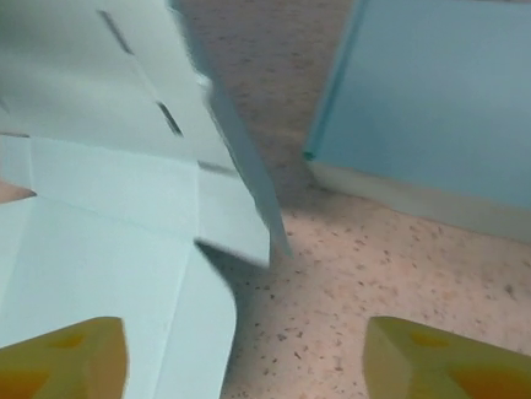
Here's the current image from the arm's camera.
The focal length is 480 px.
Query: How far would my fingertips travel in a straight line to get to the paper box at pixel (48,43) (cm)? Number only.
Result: 16.5
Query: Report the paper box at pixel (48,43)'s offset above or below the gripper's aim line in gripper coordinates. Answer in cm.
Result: up by 2.7
